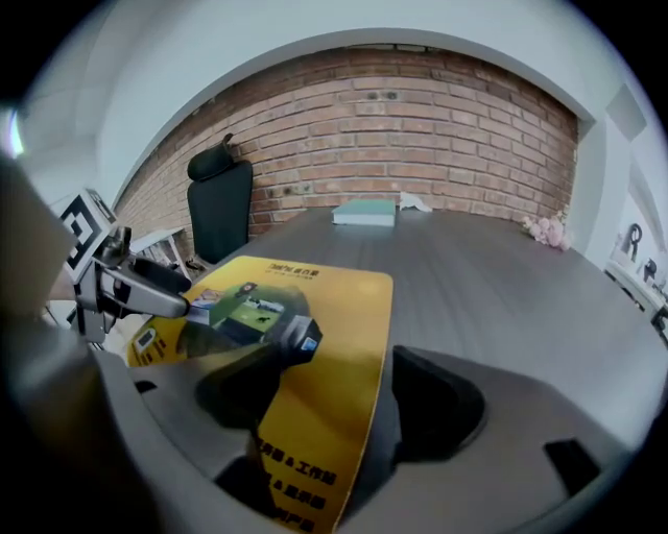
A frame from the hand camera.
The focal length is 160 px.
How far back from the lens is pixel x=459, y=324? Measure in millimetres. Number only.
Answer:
126
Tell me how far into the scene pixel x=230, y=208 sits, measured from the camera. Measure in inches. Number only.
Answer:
22.8
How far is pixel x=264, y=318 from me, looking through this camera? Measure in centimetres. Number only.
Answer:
15.2
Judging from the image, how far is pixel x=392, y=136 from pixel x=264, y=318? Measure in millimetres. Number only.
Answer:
679
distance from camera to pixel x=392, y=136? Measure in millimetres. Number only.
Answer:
459
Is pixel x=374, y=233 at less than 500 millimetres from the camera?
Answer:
yes
